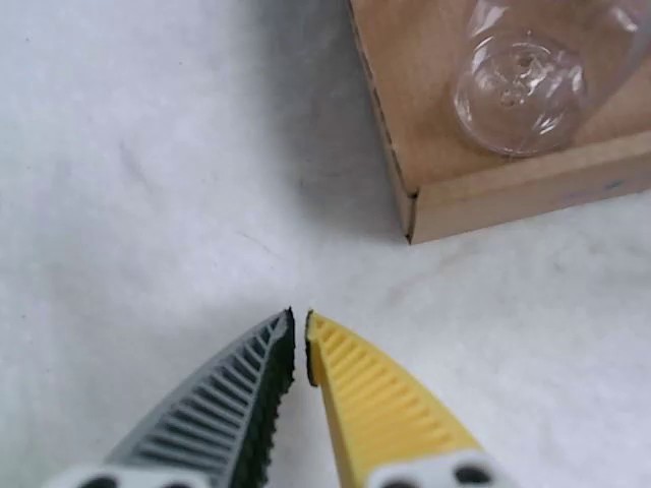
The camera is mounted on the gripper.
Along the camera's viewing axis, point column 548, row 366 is 150 mm out.
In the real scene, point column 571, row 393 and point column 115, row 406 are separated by 159 mm, point to point.
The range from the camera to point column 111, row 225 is 188 mm.
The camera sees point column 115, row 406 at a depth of 171 mm.
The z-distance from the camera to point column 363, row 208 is 173 mm.
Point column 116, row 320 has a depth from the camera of 178 mm.
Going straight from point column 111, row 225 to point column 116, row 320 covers 39 mm.
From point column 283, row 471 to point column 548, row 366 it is 96 mm.
